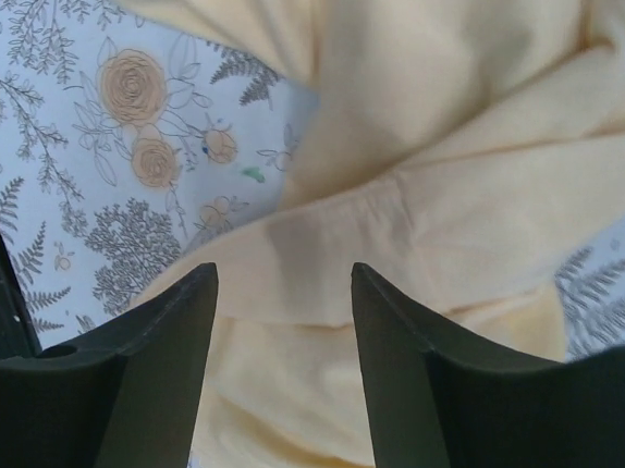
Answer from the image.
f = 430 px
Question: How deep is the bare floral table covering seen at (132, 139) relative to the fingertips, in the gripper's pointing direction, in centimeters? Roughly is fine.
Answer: 10 centimetres

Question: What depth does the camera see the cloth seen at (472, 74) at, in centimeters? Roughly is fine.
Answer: 16 centimetres

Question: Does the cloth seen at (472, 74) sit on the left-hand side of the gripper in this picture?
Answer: no

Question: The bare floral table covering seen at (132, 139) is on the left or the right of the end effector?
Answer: left

